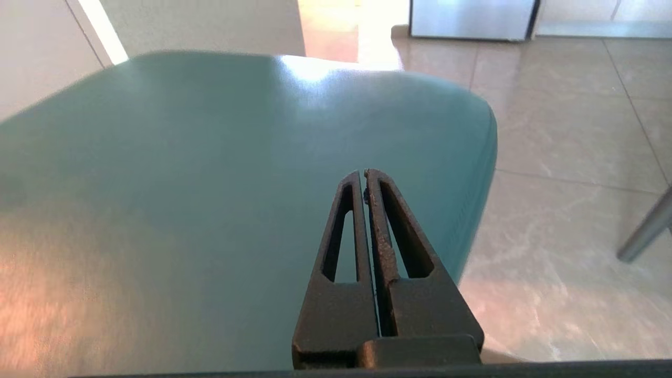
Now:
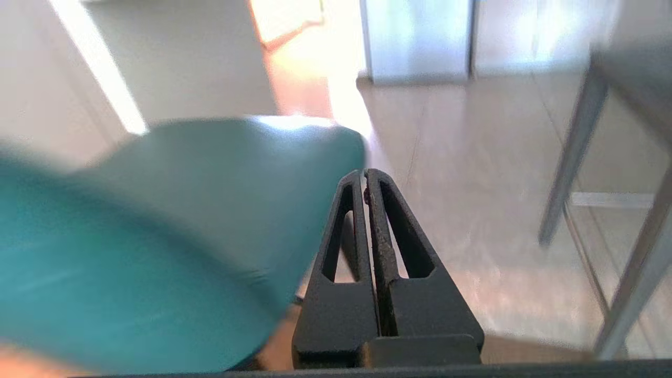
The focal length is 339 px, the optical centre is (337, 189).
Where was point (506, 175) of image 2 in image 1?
[573, 164]
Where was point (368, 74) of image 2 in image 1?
[408, 24]
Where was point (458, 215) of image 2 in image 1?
[513, 209]
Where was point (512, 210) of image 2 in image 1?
[582, 211]
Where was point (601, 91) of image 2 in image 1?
out of view
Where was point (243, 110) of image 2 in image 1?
[261, 48]
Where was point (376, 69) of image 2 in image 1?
[417, 18]
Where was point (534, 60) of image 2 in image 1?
[610, 24]
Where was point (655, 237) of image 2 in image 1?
out of view
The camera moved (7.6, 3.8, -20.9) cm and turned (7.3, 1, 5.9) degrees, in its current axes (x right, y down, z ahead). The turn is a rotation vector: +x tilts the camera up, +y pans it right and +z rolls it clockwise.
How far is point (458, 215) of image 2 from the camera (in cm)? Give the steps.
Same point in image 1: (513, 209)
Lens distortion: small
Without the rotation = (513, 209) rotated by (-7.3, -1, -5.9) degrees = (511, 234)
Parallax in x = 511 - 458 = 53 px
Pixels from centre = 511 - 337 = 174 px
Depth = (focal length · move right - pixels from centre · move ahead) / parallax = (339 · 7.6 - 174 · (-20.9)) / 53 = (2576.4 - (-3636.6)) / 53 = 6213 / 53 = 117.2 cm
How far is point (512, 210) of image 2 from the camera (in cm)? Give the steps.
Same point in image 1: (582, 211)
Lens distortion: small
Without the rotation = (582, 211) rotated by (-7.3, -1, -5.9) degrees = (579, 229)
Parallax in x = 579 - 512 = 67 px
Pixels from centre = 579 - 337 = 242 px
Depth = (focal length · move right - pixels from centre · move ahead) / parallax = (339 · 7.6 - 242 · (-20.9)) / 67 = (2576.4 - (-5057.8)) / 67 = 7634.2 / 67 = 113.9 cm
